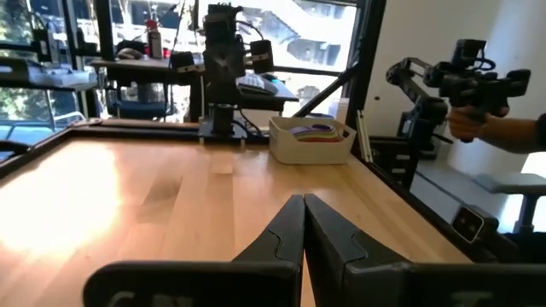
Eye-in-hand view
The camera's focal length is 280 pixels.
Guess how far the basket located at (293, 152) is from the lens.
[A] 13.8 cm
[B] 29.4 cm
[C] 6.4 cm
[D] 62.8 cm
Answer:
D
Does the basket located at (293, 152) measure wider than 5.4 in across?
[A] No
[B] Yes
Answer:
B
